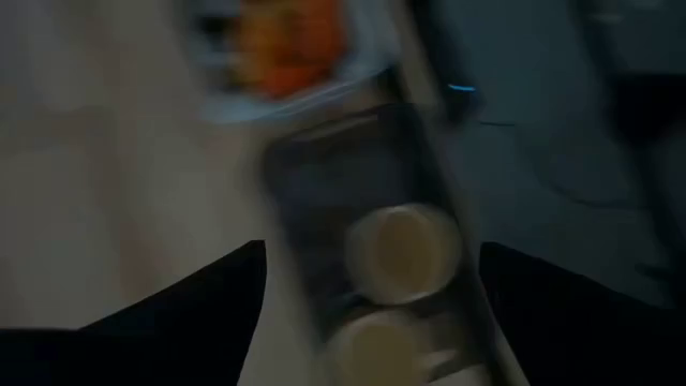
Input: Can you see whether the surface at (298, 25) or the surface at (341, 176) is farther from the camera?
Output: The surface at (341, 176).
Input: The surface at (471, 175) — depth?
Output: 13.3 inches.
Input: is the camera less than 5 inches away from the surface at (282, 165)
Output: No.
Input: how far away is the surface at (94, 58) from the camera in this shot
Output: 11.8 inches.
